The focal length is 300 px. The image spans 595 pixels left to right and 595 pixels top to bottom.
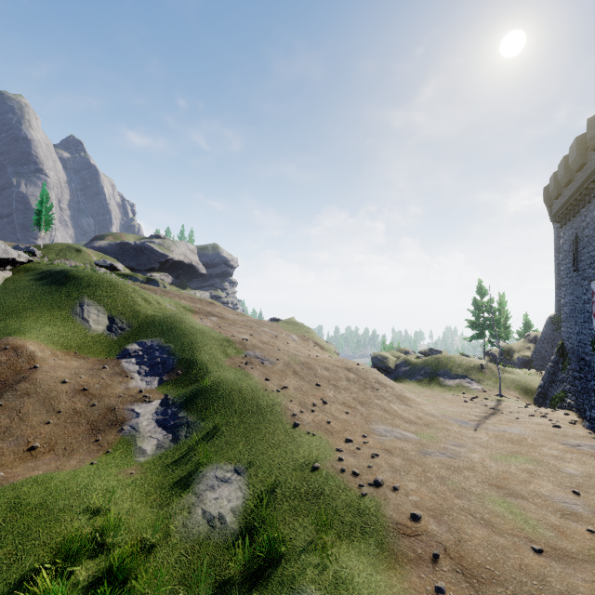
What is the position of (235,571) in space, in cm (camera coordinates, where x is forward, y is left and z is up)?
(736, 153, -677)

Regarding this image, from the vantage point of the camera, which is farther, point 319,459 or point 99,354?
point 99,354

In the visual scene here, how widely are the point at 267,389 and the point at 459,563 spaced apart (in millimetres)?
10524

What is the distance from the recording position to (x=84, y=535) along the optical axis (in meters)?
7.63

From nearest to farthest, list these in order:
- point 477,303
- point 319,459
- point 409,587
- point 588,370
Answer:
1. point 409,587
2. point 319,459
3. point 588,370
4. point 477,303

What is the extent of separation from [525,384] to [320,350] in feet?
62.9

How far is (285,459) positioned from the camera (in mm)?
11062

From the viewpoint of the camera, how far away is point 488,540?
7230mm

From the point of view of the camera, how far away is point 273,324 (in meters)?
31.0

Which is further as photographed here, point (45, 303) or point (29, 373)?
point (45, 303)

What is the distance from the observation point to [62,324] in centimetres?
2014

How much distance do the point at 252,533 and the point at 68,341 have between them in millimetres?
17759

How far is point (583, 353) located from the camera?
20.1m

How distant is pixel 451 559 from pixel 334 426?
7228 millimetres

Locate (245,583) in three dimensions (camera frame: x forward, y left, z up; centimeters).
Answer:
(705, 122, -678)

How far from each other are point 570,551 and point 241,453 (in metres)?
9.64

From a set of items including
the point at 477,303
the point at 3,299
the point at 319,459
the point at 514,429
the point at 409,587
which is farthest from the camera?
the point at 477,303

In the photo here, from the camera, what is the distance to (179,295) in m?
36.5

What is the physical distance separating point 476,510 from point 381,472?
9.33ft

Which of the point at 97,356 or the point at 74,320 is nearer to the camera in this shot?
the point at 97,356

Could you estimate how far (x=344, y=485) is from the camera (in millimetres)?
9570

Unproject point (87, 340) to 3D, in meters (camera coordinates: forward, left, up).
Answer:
(20.14, 14.19, -2.93)

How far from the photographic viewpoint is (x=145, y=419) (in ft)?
44.9
